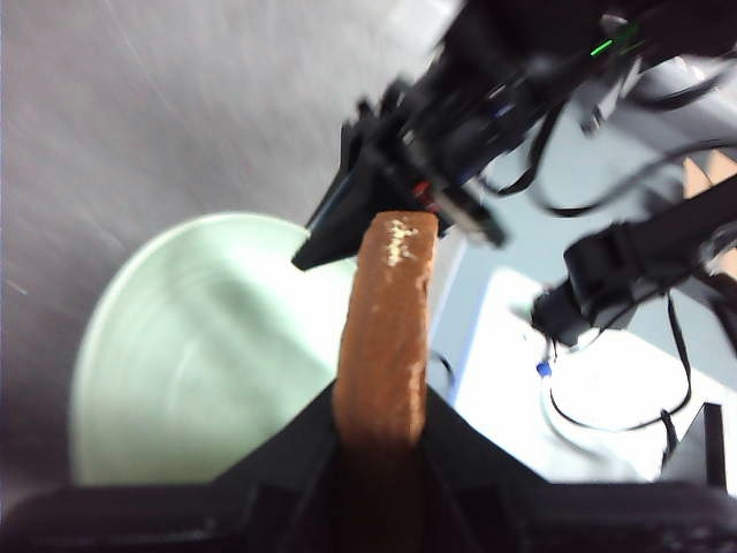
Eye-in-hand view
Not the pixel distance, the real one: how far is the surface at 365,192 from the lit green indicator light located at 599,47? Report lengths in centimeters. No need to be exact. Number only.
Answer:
14
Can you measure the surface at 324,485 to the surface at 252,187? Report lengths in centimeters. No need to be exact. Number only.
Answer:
48
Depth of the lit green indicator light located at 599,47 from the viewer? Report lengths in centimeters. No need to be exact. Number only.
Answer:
26
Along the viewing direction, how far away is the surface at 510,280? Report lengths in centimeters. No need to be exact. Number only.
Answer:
61
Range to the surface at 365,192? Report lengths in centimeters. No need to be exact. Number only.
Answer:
28
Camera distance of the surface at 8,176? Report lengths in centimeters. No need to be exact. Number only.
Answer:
44
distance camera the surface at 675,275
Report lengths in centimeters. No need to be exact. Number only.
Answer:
43
